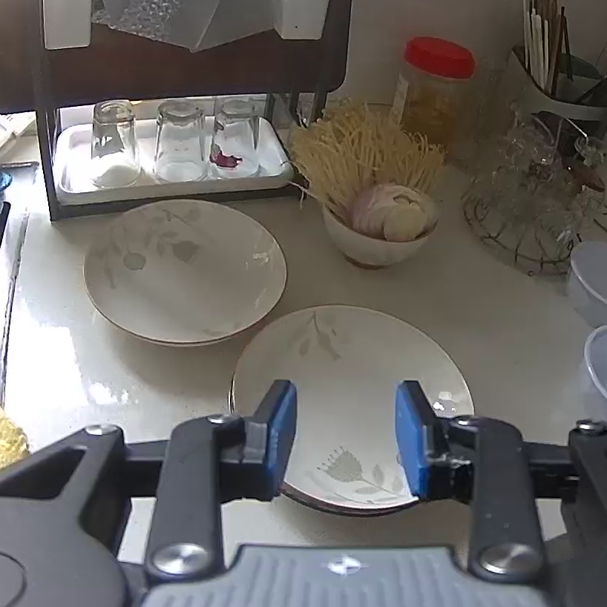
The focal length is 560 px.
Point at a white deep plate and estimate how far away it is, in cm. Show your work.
Position in the image: (176, 272)
Opposite edges: (84, 272), (286, 272)
Span in the image = 286 - 84 = 202 px
Actual span: about 18.4 cm
Distance = focal length * actual span / span in the image = 560 * 18.4 / 202 = 51.0 cm
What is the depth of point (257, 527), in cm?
35.7
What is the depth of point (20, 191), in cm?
55.8
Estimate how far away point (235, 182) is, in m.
0.608
